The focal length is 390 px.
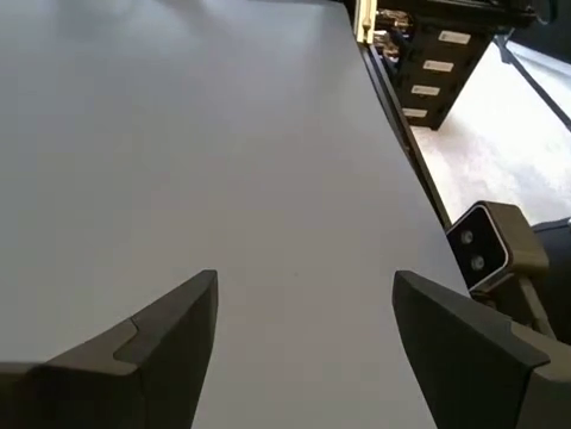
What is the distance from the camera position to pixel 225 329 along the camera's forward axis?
0.687 feet

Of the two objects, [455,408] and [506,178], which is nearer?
[455,408]

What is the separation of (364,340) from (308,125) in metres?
0.191

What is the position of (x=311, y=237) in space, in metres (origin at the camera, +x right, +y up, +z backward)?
(0.017, -0.016, -0.261)

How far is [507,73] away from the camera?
2.424 metres

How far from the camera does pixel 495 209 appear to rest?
232mm

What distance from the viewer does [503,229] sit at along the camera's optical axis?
224 millimetres

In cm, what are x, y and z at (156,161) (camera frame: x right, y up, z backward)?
(-9.5, 3.9, -27.9)

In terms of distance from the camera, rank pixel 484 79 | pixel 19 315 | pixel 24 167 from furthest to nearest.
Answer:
pixel 484 79, pixel 24 167, pixel 19 315

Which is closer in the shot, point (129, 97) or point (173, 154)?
point (173, 154)

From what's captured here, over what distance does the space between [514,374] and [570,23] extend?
3255mm

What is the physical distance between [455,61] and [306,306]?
522 mm

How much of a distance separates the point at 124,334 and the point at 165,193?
0.674 ft

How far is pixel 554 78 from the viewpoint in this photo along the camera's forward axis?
2.517m

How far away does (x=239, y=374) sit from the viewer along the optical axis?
0.642 ft

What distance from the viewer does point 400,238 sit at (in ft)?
0.901

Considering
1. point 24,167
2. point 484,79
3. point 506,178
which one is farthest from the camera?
point 484,79

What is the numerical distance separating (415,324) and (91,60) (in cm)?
36.7

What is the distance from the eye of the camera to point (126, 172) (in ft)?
0.878

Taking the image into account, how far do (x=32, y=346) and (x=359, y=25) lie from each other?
453 millimetres

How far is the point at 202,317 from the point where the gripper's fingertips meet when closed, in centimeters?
3.3

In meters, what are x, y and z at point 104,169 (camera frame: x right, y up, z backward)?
(-0.128, 0.031, -0.265)

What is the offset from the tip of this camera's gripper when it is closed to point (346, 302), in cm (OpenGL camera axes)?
(3.2, -3.3, -12.5)

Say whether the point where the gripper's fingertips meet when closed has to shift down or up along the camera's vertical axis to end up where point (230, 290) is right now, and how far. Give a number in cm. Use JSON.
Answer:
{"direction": "down", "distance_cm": 2.4}

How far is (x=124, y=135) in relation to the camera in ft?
0.953

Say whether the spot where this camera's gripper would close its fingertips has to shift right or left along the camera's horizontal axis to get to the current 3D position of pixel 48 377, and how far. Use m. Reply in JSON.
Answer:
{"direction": "left", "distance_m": 0.029}

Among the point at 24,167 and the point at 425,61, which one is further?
the point at 425,61
